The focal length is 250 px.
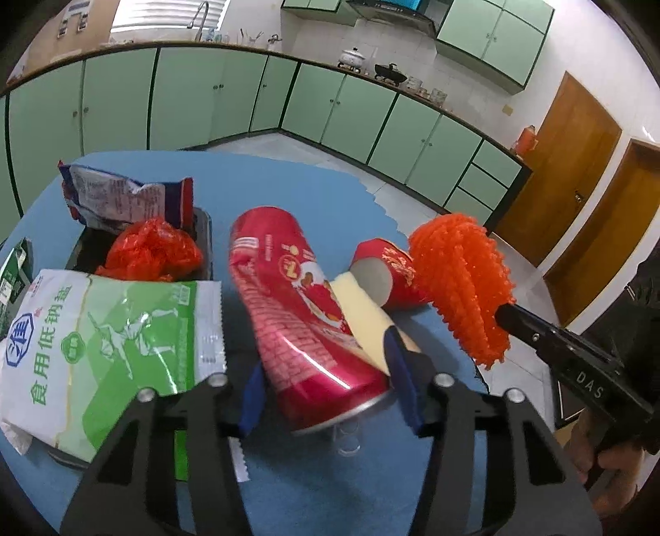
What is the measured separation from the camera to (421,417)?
6.4 centimetres

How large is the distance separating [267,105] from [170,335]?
7.456ft

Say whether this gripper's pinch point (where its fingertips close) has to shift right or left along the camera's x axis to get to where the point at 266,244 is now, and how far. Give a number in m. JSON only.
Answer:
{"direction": "left", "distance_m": 0.035}

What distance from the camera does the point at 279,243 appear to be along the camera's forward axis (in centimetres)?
13.9

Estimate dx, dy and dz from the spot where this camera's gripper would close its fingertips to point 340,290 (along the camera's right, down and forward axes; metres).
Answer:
(0.007, -0.020, 0.069)

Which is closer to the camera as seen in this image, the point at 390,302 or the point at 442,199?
the point at 390,302

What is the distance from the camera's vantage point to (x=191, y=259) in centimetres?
15.0

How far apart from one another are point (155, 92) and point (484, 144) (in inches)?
87.07

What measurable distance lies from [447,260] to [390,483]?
0.163 meters

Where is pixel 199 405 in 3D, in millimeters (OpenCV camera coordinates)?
(-40, 40, 61)

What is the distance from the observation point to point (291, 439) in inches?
5.42

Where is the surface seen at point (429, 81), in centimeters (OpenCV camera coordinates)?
(92.9, -180.6, 176.7)

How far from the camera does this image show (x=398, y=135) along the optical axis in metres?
1.769

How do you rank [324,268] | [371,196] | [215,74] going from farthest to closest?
[215,74] > [371,196] > [324,268]

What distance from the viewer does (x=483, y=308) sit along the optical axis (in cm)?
15.6

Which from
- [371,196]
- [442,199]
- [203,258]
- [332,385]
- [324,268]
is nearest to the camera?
[332,385]

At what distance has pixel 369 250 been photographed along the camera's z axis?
0.242 metres

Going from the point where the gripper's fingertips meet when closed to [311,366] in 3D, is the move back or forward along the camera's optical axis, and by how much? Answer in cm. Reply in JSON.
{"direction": "back", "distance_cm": 3.7}

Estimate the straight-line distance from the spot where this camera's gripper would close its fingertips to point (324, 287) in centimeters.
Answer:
2.7

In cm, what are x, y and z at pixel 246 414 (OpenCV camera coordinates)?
(-2.7, 4.6, 6.9)

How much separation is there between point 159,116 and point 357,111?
150.2 centimetres

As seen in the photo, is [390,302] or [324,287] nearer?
[324,287]

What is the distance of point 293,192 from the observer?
13.91 inches

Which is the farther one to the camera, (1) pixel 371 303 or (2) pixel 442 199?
(2) pixel 442 199

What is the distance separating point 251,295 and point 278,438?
3.88 inches

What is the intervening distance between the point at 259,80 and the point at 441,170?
5.258ft

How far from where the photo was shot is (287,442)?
135 millimetres
